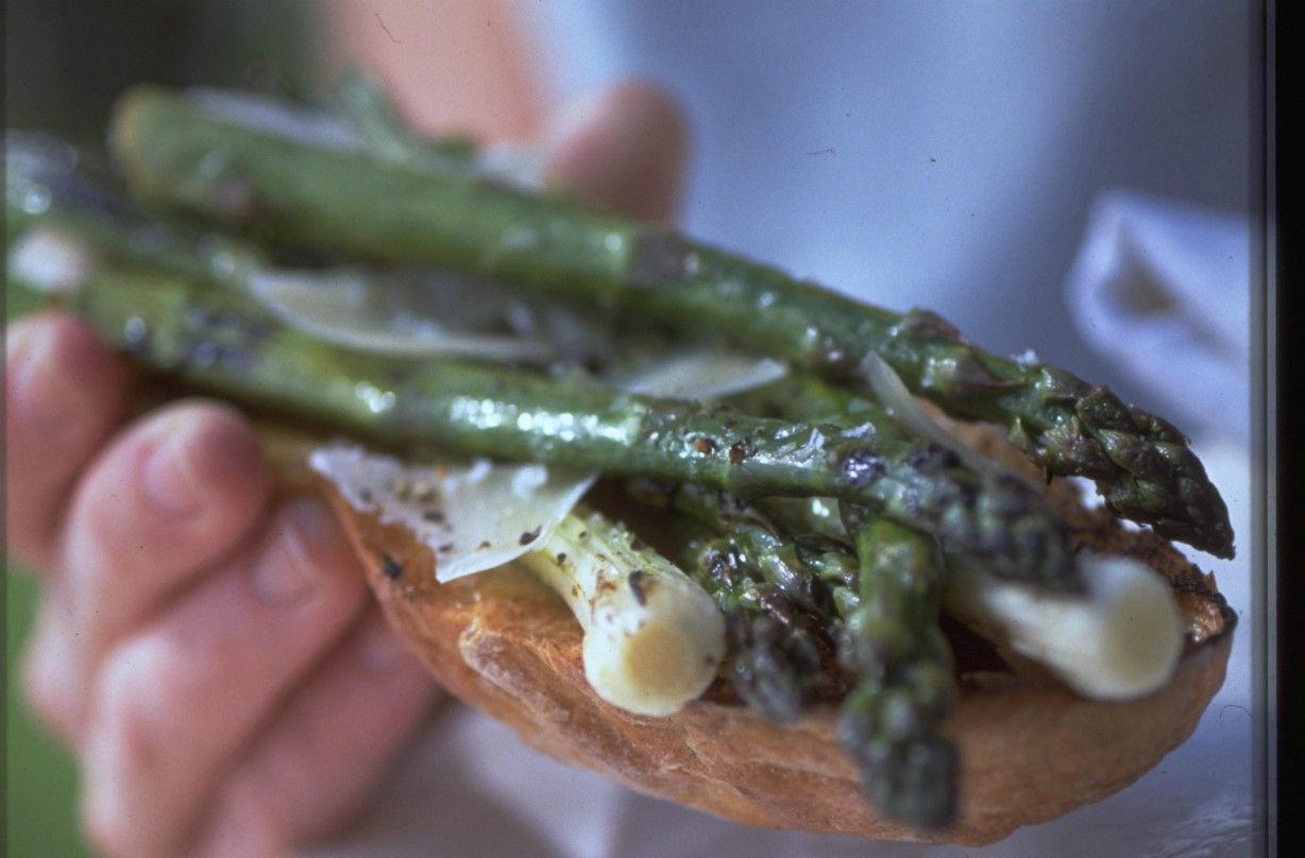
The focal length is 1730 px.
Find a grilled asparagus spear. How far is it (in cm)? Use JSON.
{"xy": [653, 285], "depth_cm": 22.0}
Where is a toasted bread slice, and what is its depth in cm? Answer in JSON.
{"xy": [806, 753], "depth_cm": 17.6}
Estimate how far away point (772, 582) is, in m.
0.179
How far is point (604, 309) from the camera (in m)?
0.230
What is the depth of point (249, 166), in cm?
25.3
